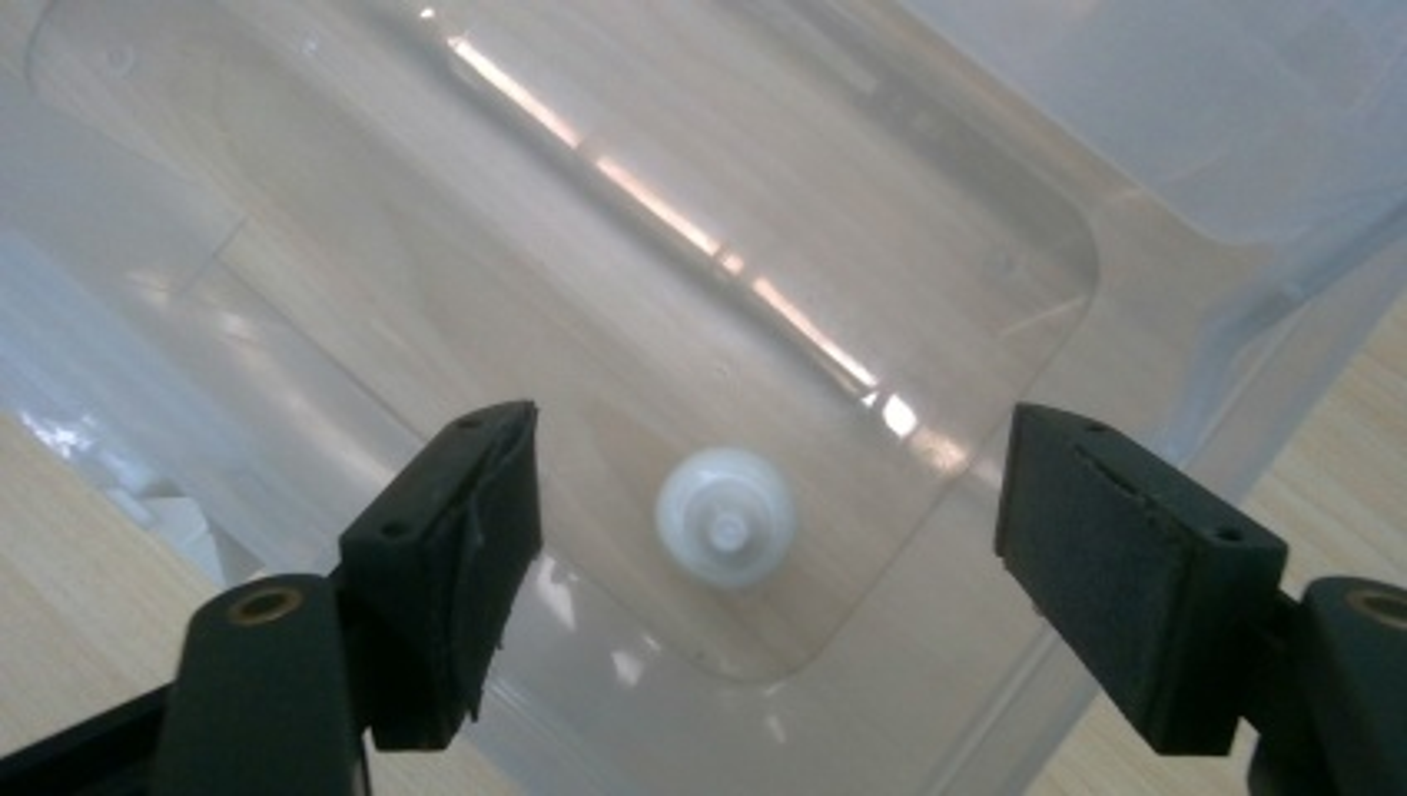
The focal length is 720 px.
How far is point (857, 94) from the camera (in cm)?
21.8
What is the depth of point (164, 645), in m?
0.206
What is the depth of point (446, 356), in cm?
21.2
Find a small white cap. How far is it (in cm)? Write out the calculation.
Position in the image: (725, 512)
Edges: (669, 477), (785, 554)
Apparent size = sqrt((785 - 669)^2 + (554 - 477)^2) = 139 px
Physical size ≈ 4.0 cm
Depth = focal length * physical size / apparent size = 720 * 4.0 / 139 = 20.7 cm
